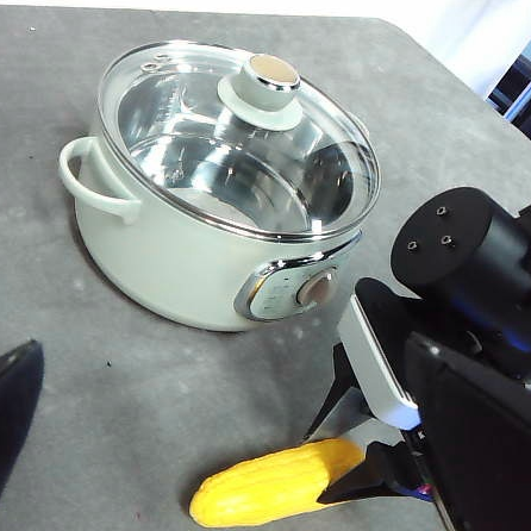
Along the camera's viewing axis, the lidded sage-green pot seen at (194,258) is 381 millimeters out.
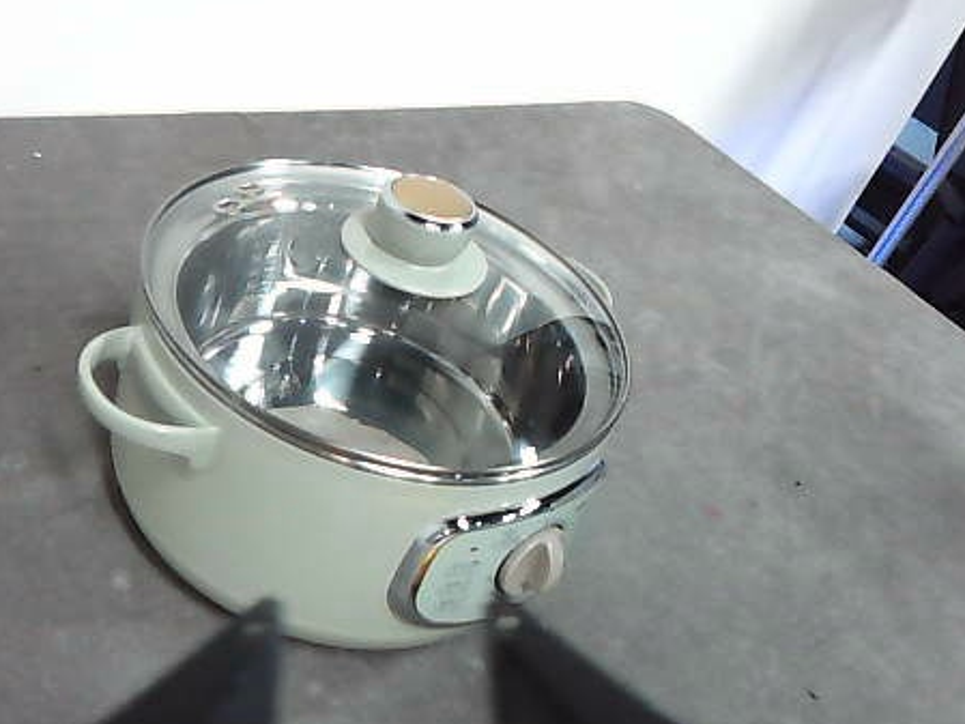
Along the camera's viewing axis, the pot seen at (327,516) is 396 millimeters out.
